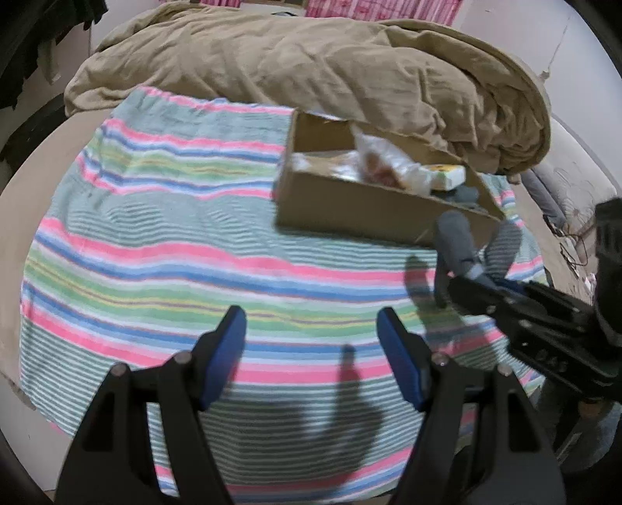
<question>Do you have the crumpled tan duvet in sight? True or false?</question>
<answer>True.</answer>
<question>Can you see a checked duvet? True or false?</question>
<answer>False.</answer>
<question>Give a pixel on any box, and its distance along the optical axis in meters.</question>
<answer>[369, 209], 0.19 meters</answer>
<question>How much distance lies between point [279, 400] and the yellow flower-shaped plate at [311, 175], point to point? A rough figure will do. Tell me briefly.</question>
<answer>I don't see the yellow flower-shaped plate anywhere in the frame.</answer>
